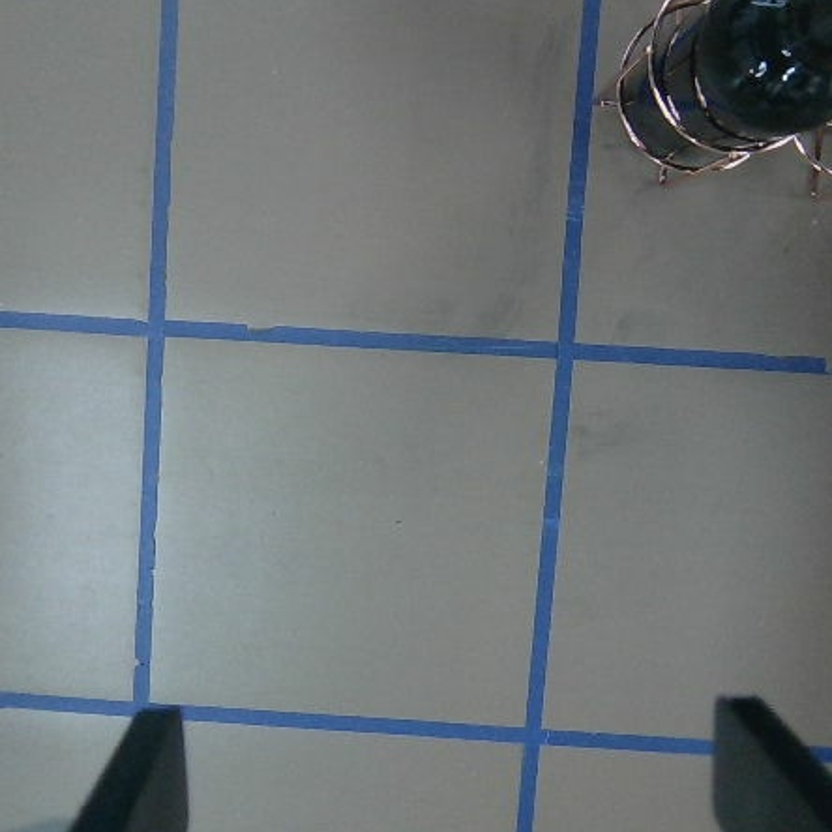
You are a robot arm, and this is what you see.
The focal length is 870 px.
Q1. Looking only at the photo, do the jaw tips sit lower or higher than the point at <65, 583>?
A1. lower

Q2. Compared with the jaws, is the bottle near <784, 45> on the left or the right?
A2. right

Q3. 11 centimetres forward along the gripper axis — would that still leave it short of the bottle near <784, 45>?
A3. yes

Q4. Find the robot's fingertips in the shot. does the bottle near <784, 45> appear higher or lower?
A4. higher

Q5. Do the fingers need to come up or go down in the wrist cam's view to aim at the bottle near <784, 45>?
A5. up

